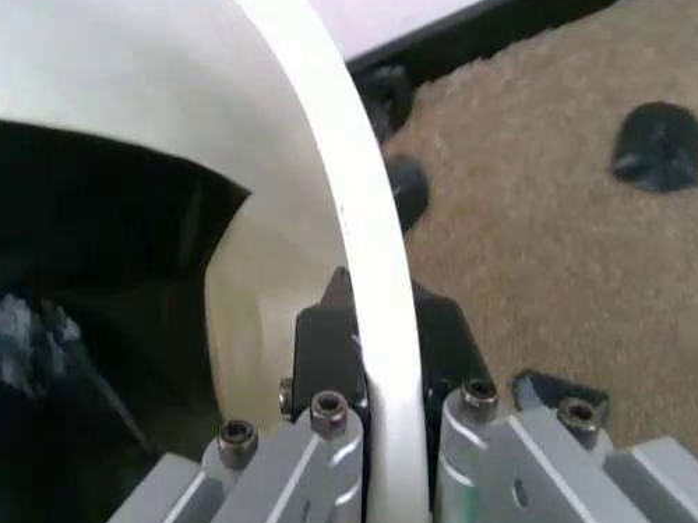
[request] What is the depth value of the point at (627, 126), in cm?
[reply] 40.5
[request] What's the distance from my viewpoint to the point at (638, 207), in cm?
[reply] 38.6
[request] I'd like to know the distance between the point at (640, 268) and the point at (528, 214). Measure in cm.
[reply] 9.0
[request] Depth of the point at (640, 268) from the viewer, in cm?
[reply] 37.4
